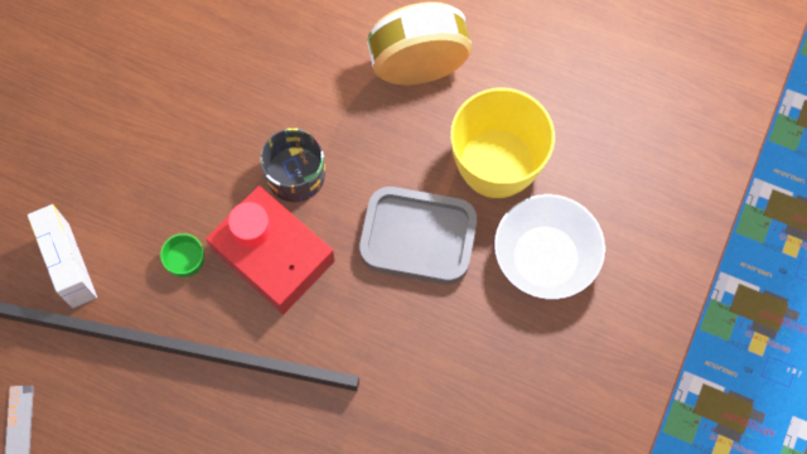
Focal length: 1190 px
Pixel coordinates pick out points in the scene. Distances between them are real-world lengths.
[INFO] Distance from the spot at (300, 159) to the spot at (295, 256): 10.0 cm
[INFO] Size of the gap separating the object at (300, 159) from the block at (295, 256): 0.8 cm
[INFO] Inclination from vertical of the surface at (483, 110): 9 degrees
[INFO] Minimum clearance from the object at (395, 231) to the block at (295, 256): 2.2 cm
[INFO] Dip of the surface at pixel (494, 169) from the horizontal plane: 0 degrees
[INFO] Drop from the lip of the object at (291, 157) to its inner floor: 3.8 cm
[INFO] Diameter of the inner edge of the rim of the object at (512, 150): 8.0 cm
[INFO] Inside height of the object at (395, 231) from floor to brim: 1.0 cm
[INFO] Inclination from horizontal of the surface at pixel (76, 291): 90 degrees
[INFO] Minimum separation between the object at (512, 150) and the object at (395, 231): 1.3 cm
